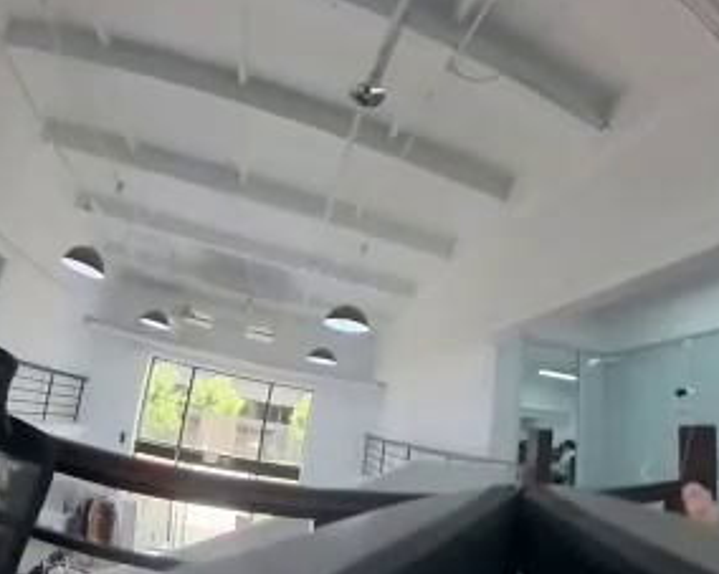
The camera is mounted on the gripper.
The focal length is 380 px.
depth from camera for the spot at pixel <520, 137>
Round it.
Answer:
3.0 meters.
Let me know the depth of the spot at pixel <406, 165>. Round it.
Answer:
3.7 meters.
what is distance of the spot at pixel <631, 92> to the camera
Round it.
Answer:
2.1 meters.
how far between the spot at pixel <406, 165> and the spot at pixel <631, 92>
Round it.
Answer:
2.2 meters.
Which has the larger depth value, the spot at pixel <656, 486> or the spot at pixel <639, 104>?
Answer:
The spot at pixel <639, 104>.
